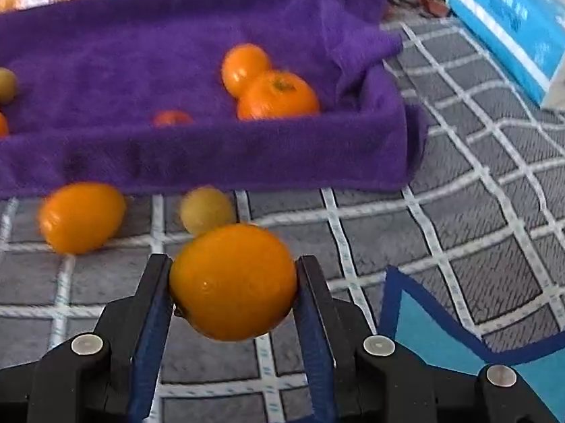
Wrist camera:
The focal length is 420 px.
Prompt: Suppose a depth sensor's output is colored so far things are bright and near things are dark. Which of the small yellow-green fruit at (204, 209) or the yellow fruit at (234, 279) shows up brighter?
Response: The small yellow-green fruit.

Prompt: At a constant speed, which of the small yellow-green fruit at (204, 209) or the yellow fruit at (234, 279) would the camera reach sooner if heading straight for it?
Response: The yellow fruit.

